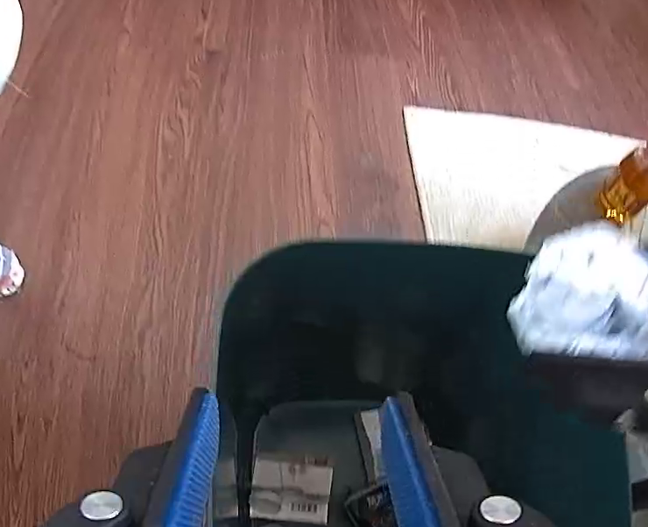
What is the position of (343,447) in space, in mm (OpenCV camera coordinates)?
(20, 180, 507)

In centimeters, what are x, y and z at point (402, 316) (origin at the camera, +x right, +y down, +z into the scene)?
(5.6, 3.8, 38.0)

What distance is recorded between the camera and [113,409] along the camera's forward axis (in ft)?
1.639

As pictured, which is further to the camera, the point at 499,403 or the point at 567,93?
the point at 567,93

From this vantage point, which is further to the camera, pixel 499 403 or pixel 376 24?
pixel 376 24

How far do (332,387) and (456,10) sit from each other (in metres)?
0.741

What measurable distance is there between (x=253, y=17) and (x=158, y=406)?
62.4cm

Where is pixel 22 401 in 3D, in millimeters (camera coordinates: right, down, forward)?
(-314, 144, 486)

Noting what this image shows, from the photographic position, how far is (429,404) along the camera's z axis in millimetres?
511

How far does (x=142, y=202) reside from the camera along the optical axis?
62.0 cm

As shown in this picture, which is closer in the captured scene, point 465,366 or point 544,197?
point 465,366

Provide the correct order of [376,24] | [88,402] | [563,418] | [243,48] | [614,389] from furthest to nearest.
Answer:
[376,24]
[243,48]
[88,402]
[563,418]
[614,389]

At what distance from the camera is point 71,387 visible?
1.653 ft

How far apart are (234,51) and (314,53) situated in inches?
4.83

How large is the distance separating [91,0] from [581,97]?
87.3 cm

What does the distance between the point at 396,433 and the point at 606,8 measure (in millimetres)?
1278

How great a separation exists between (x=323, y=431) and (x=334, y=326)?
0.170 meters

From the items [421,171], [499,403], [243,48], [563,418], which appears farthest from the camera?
[243,48]

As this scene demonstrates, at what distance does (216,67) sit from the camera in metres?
0.742

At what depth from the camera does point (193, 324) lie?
0.555m

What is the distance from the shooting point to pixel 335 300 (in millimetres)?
350

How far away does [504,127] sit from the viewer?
752 mm

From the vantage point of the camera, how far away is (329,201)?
0.651 meters
